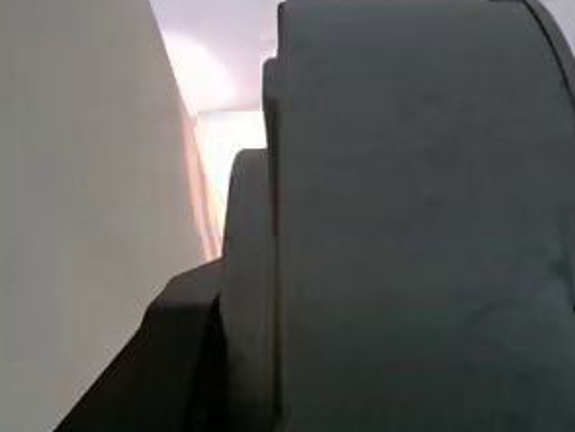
**Question:** I need the actual distance from the spot at (317, 120) to the spot at (536, 382), not the on-screen one. In cm, please.
**Answer:** 3

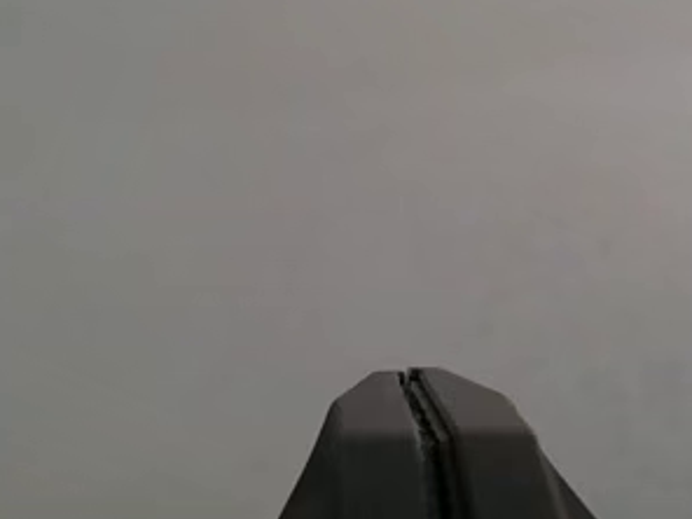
**Question:** I need the actual distance from the spot at (543, 281) to the spot at (641, 328), not the on-screen one. In cm, please.
**Answer:** 3

